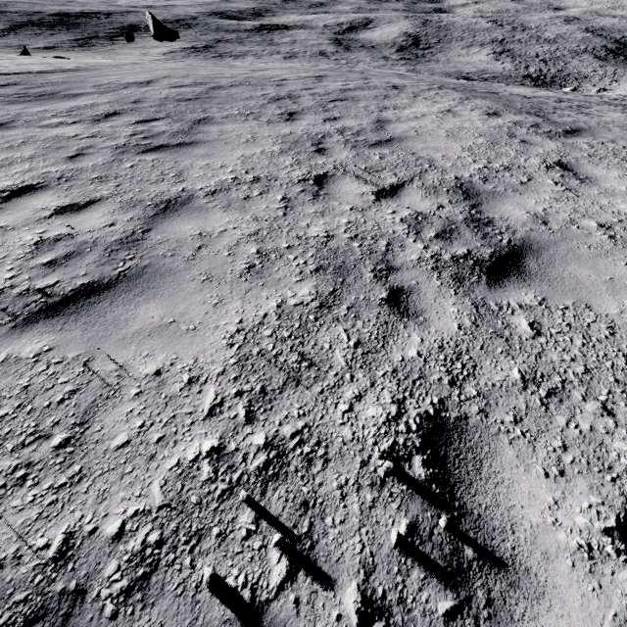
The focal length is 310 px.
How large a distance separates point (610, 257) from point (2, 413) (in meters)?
5.44

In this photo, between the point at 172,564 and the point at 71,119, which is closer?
the point at 172,564

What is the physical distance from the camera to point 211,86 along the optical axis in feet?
32.7

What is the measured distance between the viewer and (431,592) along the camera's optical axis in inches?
55.3

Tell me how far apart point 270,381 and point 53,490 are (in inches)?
51.0

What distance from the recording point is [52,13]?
223 feet

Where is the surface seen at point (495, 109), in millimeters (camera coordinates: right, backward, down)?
(4837, -8344, -5436)

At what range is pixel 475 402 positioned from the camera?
6.86 feet

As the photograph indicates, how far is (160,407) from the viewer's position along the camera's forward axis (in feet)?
6.68

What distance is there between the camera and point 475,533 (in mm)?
1564

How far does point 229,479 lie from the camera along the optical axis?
1.73m

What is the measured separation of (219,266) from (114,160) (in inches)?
146

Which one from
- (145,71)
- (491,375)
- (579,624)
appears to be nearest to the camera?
(579,624)

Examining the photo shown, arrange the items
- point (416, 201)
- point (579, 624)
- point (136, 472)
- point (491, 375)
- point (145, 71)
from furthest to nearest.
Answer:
point (145, 71) → point (416, 201) → point (491, 375) → point (136, 472) → point (579, 624)

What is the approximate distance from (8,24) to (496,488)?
10077 centimetres

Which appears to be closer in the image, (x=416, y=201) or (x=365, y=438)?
(x=365, y=438)

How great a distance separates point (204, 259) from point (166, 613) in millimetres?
2676

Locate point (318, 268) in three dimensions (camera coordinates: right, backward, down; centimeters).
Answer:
(5, -314, -45)

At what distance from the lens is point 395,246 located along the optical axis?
346cm

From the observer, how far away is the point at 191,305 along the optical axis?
8.95 feet

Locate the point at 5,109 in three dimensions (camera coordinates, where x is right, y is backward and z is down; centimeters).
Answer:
(-740, -753, -490)

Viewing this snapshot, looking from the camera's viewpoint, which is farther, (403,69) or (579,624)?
(403,69)

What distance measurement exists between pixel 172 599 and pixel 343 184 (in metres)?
4.67
